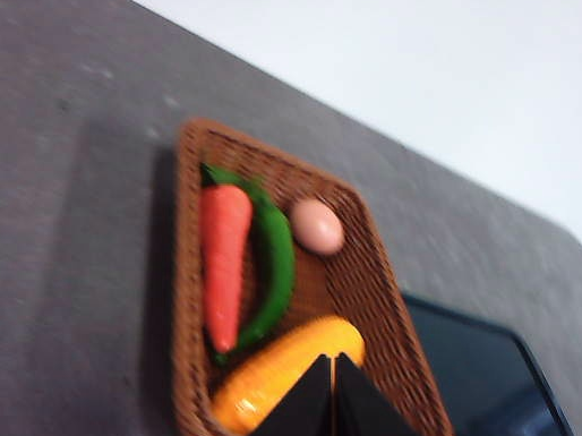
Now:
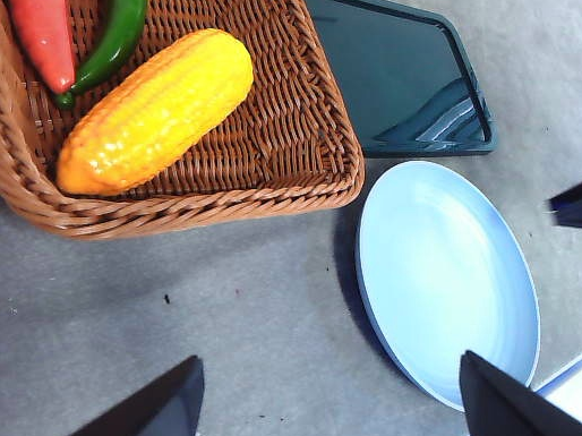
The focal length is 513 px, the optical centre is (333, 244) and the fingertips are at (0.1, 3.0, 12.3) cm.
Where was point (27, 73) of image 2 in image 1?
[203, 335]
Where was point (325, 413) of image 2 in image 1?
out of view
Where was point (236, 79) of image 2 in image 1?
[351, 355]
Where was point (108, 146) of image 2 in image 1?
[252, 393]
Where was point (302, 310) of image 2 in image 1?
out of view
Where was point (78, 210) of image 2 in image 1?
out of view
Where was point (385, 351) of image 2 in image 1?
out of view
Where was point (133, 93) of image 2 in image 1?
[275, 355]
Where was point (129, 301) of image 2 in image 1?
out of view
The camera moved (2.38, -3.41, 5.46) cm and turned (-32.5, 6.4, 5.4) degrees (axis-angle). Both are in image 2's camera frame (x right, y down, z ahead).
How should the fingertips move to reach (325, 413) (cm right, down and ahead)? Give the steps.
Same point in image 1: out of view, so can't triangulate
Depth by eye ≈ 31.6 cm
Right of the camera = (x - centre x) * depth / focal length = (325 - 333) * 31.6 / 513 = -0.5 cm
Down from the camera = (y - centre y) * depth / focal length = (413 - 244) * 31.6 / 513 = 10.4 cm
Offset = (right, down, depth) - fingertips = (-0.5, 10.4, 31.6) - (0.1, 3.0, 12.3) = (-0.6, 7.4, 19.3) cm
Is that point where the fingertips would close? no
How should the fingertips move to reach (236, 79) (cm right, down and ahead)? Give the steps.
Same point in image 1: (351, 355)
Lens distortion: small
With the camera's turn undone = (351, 355) rotated by (32.5, -6.4, -5.4) degrees = (288, 55)
Parallax in x = 288 - 236 = 52 px
Pixels from centre = 288 - 333 = -45 px
Depth = (focal length * move right - pixels from centre * move ahead) / parallax = (513 * 2.38 - (-45) * 5.46) / 52 = (1220.94 - (-245.7)) / 52 = 1466.64 / 52 = 28.2 cm
Right of the camera = (x - centre x) * depth / focal length = (236 - 333) * 28.2 / 513 = -5.3 cm
Down from the camera = (y - centre y) * depth / focal length = (79 - 244) * 28.2 / 513 = -9.1 cm
Offset = (right, down, depth) - fingertips = (-5.3, -9.1, 28.2) - (0.1, 3.0, 12.3) = (-5.4, -12.1, 15.9) cm
Is that point where the fingertips would close? no
